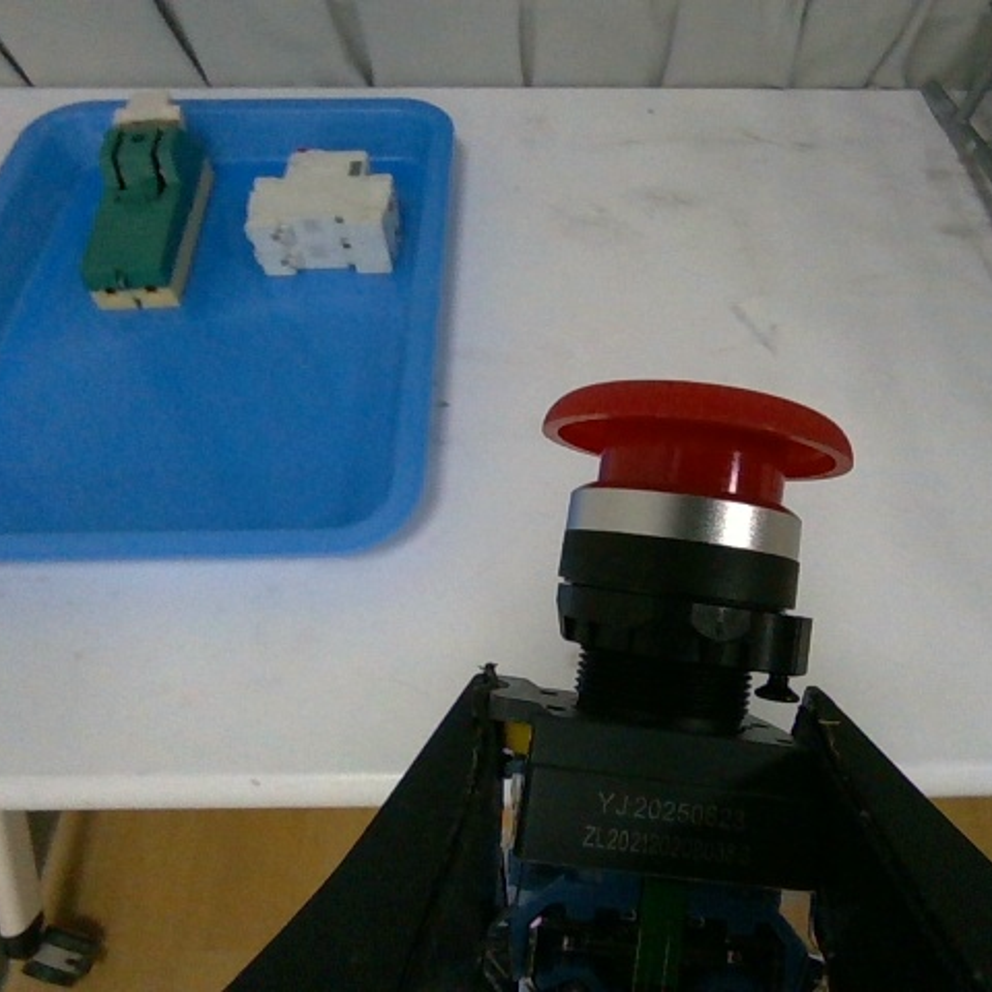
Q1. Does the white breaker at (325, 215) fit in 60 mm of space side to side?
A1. nope

